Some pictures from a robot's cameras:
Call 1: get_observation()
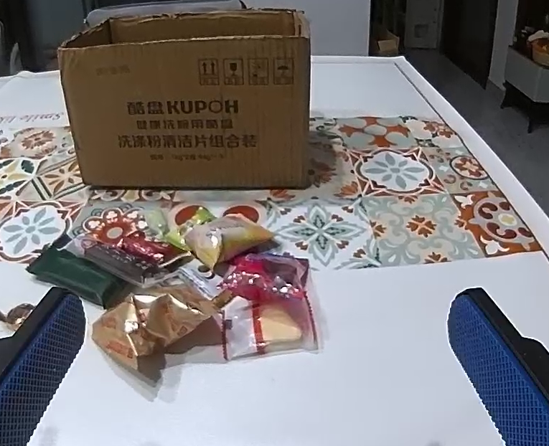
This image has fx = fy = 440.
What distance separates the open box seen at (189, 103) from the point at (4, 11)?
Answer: roughly 279.4 cm
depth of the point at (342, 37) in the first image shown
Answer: roughly 150.5 cm
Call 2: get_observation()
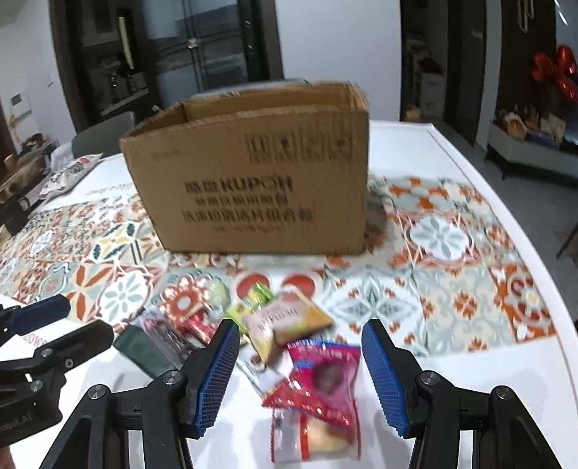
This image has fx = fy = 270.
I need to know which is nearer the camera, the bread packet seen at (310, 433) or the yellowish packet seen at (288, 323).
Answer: the bread packet
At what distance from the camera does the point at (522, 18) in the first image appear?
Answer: roughly 210.0 cm
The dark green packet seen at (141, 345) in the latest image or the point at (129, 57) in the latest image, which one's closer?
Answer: the dark green packet seen at (141, 345) in the latest image
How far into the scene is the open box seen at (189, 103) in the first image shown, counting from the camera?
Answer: roughly 37.4 cm
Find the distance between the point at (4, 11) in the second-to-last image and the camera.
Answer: roughly 223.7 cm
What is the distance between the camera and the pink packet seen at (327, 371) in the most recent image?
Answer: roughly 16.7 cm
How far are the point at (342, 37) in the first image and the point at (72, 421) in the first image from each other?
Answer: roughly 154.8 cm
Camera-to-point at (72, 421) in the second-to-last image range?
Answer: roughly 23.4 cm
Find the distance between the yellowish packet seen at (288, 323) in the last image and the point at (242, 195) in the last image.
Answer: roughly 11.7 cm
